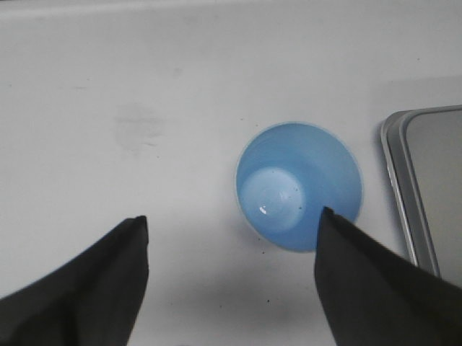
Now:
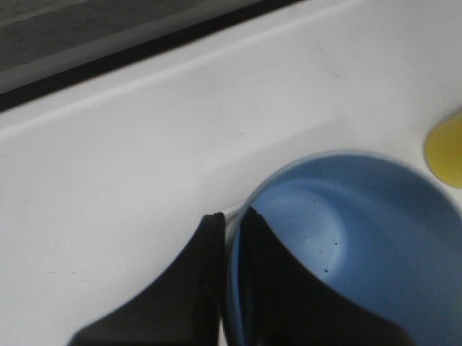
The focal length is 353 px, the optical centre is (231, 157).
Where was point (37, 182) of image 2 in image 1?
[238, 44]
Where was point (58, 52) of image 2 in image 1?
out of view
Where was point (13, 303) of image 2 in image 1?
[201, 131]
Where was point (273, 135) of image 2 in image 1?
[448, 69]
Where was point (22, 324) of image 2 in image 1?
[205, 150]
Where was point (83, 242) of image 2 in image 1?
[265, 104]
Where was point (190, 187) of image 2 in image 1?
[363, 89]
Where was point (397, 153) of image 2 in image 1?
out of view
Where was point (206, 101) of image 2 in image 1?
[393, 23]
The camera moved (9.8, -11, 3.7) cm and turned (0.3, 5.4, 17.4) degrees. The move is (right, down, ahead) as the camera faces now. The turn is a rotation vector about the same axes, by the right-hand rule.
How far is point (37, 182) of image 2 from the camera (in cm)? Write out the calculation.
In image 1: (238, 44)
Lens distortion: small
With the camera's turn undone = (238, 44) rotated by (-0.3, -5.4, -17.4) degrees = (171, 53)
Shift in x = 171 - 37 = 134 px
Pixels from centre = 171 - 231 = -60 px
Depth = (focal length * move right - pixels from centre * move ahead) / shift = (353 * 9.8 - (-60) * 3.7) / 134 = (3459.4 - (-222)) / 134 = 3681.4 / 134 = 27.5 cm
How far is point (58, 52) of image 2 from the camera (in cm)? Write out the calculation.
In image 1: out of view, so can't triangulate
Estimated depth ~ 24.2 cm
